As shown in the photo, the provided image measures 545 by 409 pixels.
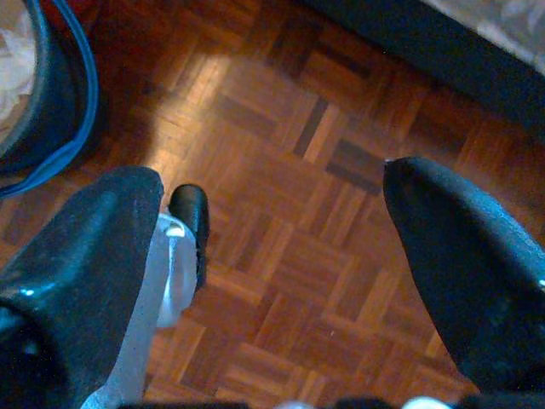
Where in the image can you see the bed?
(426, 50)

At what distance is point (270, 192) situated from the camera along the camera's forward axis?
662 millimetres

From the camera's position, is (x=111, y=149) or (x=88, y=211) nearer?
(x=88, y=211)

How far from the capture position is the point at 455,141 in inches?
27.71

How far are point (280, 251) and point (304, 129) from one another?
242 mm

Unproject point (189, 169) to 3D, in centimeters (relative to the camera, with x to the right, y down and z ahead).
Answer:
(-15.1, -6.0, 63.9)

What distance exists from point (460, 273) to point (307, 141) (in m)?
0.61

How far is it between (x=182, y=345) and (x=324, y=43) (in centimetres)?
64.1

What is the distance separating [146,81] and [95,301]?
628 millimetres

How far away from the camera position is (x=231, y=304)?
67.2 cm

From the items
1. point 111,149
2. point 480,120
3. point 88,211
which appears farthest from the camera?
point 480,120

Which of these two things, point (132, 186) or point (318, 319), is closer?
point (132, 186)

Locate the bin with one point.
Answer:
[60, 110]

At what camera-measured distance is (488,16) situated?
46.4cm

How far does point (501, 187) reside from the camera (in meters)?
0.73

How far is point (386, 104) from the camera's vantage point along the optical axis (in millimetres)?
680

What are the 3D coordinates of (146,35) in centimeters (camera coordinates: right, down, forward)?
(-22.1, -29.4, 60.7)

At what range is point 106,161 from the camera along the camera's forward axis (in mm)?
618

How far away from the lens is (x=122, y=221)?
0.238 ft
